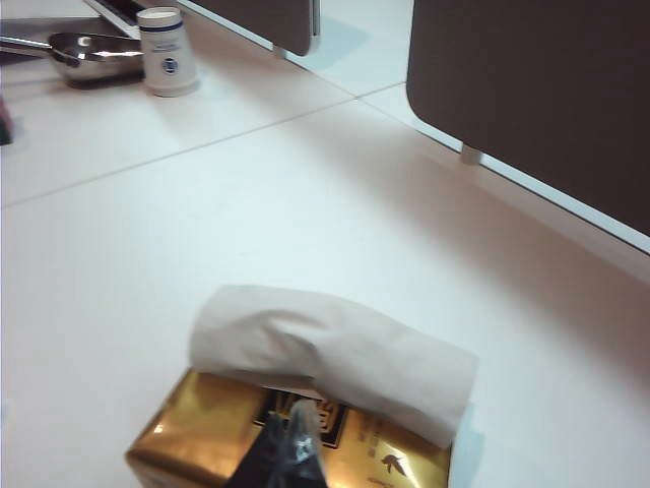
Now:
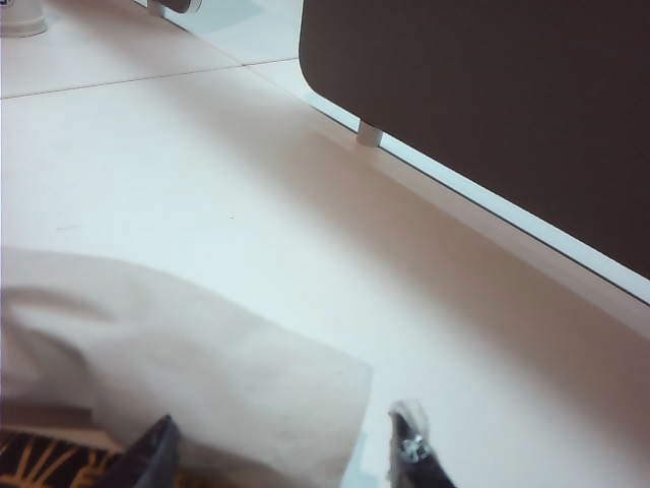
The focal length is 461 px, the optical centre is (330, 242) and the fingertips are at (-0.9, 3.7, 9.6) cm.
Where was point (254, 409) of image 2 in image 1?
[409, 378]
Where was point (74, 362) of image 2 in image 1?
[308, 351]
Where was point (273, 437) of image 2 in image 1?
[420, 394]
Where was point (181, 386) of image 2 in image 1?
[368, 365]
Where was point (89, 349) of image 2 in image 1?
[318, 344]
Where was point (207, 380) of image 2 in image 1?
[382, 362]
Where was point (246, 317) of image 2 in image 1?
[399, 326]
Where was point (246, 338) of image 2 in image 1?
[401, 338]
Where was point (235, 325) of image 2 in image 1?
[394, 331]
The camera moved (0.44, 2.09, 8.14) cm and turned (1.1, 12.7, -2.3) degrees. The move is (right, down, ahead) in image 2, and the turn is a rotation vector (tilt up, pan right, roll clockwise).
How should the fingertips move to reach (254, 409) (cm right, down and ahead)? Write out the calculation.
Match in image 1: (409, 378)
Lens distortion: small
Corrected for the turn = (409, 378) rotated by (-1.1, -12.7, 2.3) degrees = (301, 387)
Shift in x = 301 − 254 = 47 px
Pixels from centre = 301 − 330 = -29 px
Depth = (focal length × move right − pixels from centre × move ahead) ÷ shift = (461 × 0.44 − (-29) × 8.14) ÷ 47 = (202.84 − (-236.06)) ÷ 47 = 438.9 ÷ 47 = 9.3 cm
Right of the camera = (x − centre x) × depth ÷ focal length = (254 − 330) × 9.3 ÷ 461 = -1.5 cm
Down from the camera = (y − centre y) × depth ÷ focal length = (409 − 242) × 9.3 ÷ 461 = 3.4 cm
Offset = (right, down, depth) − fingertips = (-1.5, 3.4, 9.3) − (-0.9, 3.7, 9.6) = (-0.6, -0.3, -0.3) cm
If I closed now, would that point be between the fingertips? yes
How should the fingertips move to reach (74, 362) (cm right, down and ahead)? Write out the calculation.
Match in image 1: (308, 351)
Lens distortion: small
Corrected for the turn = (308, 351) rotated by (-1.1, -12.7, 2.3) degrees = (198, 362)
Shift in x = 198 − 74 = 124 px
Pixels from centre = 198 − 330 = -132 px
Depth = (focal length × move right − pixels from centre × move ahead) ÷ shift = (461 × 0.44 − (-132) × 8.14) ÷ 124 = (202.84 − (-1074.48)) ÷ 124 = 1277.32 ÷ 124 = 10.3 cm
Right of the camera = (x − centre x) × depth ÷ focal length = (74 − 330) × 10.3 ÷ 461 = -5.7 cm
Down from the camera = (y − centre y) × depth ÷ focal length = (362 − 242) × 10.3 ÷ 461 = 2.7 cm
Offset = (right, down, depth) − fingertips = (-5.7, 2.7, 10.3) − (-0.9, 3.7, 9.6) = (-4.8, -1.0, 0.7) cm
If I closed now, would that point be between the fingertips? maybe
